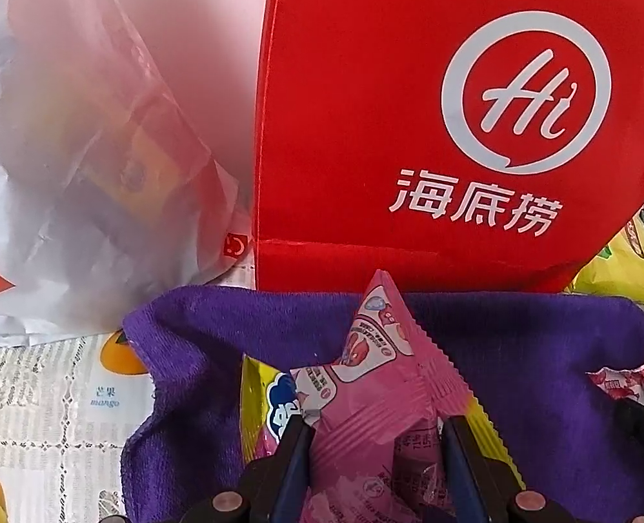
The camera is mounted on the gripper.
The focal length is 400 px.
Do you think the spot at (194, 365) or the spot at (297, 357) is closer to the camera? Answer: the spot at (194, 365)
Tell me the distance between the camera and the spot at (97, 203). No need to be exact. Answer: approx. 14 centimeters
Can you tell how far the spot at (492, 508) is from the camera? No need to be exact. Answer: approx. 6 centimeters
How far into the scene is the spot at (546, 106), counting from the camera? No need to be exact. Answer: approx. 15 centimeters
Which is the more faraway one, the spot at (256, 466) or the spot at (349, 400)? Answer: the spot at (349, 400)
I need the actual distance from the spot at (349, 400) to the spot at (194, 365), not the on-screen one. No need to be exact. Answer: approx. 8 centimeters
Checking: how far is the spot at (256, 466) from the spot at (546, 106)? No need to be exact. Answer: approx. 18 centimeters
